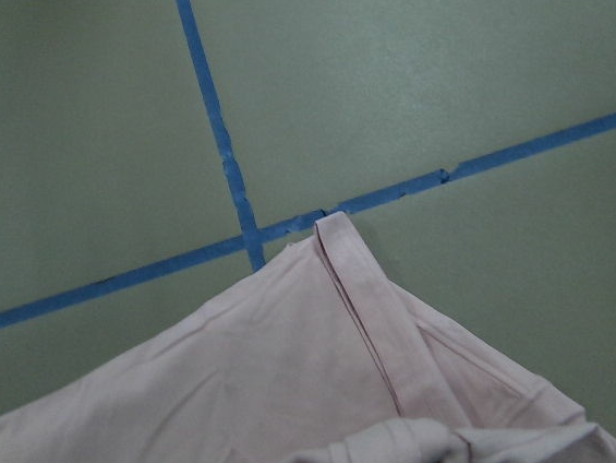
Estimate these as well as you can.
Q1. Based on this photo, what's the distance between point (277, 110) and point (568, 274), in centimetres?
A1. 20.6 cm

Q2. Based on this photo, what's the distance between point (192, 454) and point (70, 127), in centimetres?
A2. 23.2 cm

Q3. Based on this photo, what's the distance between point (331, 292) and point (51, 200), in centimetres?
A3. 19.6 cm

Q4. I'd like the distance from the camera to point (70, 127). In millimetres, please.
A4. 353 mm

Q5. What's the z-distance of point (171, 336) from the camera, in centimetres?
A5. 29.8 cm

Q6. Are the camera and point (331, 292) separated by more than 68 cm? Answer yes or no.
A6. no

